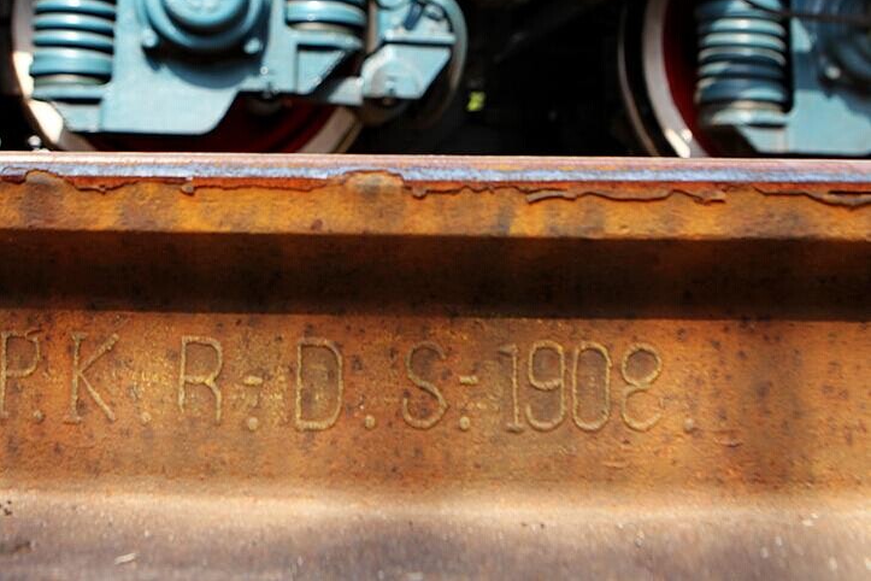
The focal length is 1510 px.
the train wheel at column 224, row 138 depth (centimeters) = 424
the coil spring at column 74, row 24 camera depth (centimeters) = 384
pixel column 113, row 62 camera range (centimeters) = 387
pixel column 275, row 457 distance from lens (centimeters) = 243
